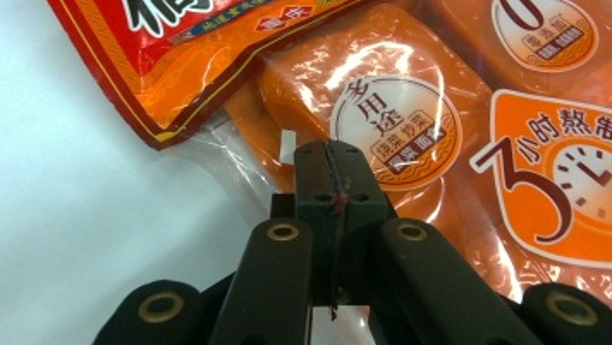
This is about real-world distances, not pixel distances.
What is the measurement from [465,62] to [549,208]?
4.8 centimetres

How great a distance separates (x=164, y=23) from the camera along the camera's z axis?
0.387ft

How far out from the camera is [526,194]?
10.1 centimetres

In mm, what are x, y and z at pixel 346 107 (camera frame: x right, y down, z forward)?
(11, -18, 102)

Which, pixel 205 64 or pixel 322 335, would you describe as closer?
pixel 322 335

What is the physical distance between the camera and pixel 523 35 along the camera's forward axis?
4.64 inches

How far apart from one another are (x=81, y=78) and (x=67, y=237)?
5.7 cm

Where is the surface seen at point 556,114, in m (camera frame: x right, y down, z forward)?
(0.070, -0.017, 0.107)

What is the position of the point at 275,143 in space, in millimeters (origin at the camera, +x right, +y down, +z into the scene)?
(-8, -8, 103)

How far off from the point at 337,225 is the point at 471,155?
4.9 centimetres

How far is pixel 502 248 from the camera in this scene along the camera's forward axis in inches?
3.87

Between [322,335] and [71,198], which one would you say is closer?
[322,335]

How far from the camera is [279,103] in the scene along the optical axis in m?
0.103

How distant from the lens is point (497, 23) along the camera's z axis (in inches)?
4.72

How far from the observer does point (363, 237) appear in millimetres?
77

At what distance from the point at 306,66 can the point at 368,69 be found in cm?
1.8

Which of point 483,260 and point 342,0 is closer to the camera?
point 483,260

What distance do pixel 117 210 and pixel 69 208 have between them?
0.015 metres

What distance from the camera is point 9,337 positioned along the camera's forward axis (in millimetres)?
98

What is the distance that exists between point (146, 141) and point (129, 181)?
0.015 metres

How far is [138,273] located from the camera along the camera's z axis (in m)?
0.107
